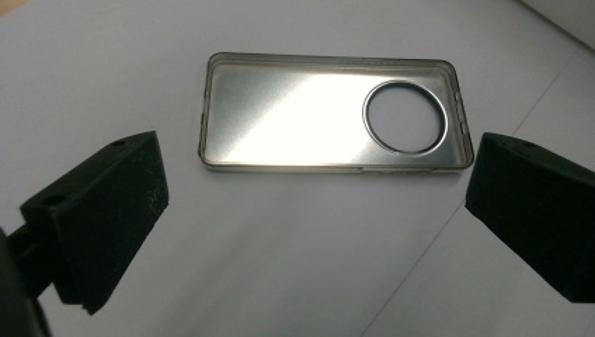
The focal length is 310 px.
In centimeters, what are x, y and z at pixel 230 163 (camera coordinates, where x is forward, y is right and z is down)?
(18.0, -3.9, -0.3)

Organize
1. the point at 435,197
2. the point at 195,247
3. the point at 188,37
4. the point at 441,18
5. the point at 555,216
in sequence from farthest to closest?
the point at 441,18, the point at 188,37, the point at 435,197, the point at 195,247, the point at 555,216

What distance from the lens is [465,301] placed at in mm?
168

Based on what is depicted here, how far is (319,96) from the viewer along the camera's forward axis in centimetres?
20.3

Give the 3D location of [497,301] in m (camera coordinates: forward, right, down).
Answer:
(0.169, 0.112, 0.074)

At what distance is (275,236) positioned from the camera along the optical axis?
0.170 meters

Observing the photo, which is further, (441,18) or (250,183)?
(441,18)

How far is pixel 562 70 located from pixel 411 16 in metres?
0.121

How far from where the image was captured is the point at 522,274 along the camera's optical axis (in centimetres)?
17.6

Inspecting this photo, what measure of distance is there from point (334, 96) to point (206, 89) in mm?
84

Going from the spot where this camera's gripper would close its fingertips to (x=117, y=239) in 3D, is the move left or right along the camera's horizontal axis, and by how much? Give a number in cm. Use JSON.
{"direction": "left", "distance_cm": 4.6}

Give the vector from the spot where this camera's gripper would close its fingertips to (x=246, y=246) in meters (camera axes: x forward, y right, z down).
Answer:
(0.060, -0.033, 0.047)

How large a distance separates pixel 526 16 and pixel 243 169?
0.848 feet

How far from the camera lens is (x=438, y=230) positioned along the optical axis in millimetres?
180

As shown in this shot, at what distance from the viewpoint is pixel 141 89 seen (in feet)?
0.632

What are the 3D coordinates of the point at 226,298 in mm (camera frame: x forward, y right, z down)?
(158, -37, 67)

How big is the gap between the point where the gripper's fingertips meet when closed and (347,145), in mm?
90

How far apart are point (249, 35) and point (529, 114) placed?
0.675 ft

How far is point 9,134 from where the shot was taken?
175 mm

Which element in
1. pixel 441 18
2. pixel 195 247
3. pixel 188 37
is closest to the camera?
pixel 195 247

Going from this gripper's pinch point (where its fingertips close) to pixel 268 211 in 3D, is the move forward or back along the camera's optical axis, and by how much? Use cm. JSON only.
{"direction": "forward", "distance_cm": 6.7}

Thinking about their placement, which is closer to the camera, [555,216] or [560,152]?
[555,216]

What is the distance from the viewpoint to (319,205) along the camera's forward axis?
0.179 metres

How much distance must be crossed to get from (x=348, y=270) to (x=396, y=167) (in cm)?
6.9

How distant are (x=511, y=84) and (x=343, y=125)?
0.133 m

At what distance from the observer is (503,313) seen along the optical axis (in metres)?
0.167

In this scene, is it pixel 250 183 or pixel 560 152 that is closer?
pixel 250 183
